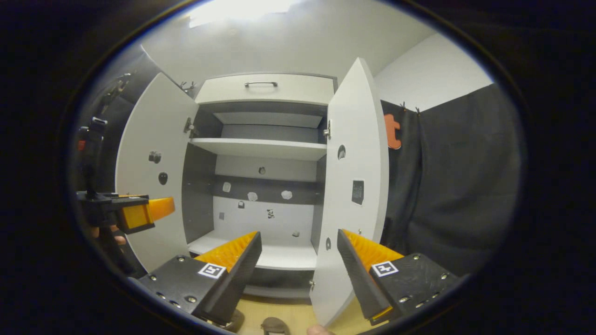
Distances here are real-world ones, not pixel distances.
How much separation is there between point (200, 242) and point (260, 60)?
94.29 inches

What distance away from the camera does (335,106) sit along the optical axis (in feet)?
1.13

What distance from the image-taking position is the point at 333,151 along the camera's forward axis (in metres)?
0.35

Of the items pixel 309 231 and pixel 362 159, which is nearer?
pixel 362 159

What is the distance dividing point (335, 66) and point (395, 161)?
6.362ft

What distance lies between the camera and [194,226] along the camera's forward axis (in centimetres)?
44.9

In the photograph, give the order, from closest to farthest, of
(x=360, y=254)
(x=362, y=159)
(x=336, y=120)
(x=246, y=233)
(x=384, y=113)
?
(x=360, y=254) < (x=362, y=159) < (x=336, y=120) < (x=246, y=233) < (x=384, y=113)

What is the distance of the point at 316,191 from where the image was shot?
66.1 centimetres

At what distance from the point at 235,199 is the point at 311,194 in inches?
14.01

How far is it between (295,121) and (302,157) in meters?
0.18

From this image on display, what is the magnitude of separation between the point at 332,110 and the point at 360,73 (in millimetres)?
182

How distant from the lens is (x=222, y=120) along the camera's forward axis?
595mm

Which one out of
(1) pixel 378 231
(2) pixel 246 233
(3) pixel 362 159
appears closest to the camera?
(1) pixel 378 231

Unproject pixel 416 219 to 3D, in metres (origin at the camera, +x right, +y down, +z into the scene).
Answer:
(0.758, 0.358, 0.698)

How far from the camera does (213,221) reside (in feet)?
2.03

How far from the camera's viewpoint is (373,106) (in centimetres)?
17.3

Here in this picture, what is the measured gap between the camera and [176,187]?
35.2cm

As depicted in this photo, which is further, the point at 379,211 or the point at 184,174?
the point at 184,174

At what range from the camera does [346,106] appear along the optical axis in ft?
0.90

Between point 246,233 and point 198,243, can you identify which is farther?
point 246,233

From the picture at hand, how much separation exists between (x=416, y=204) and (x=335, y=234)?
83.0 cm

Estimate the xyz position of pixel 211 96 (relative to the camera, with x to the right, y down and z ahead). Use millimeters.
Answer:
(-315, -305, 406)

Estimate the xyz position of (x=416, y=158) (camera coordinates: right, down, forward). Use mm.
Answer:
(791, -92, 775)
